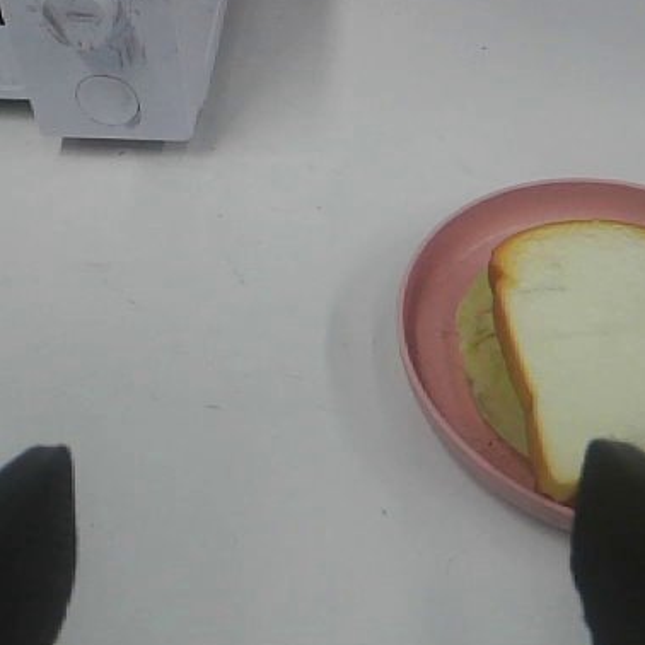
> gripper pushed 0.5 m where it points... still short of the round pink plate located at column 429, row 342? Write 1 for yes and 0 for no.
0
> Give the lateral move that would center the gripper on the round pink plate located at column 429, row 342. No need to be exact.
From here, 2 in to the right.
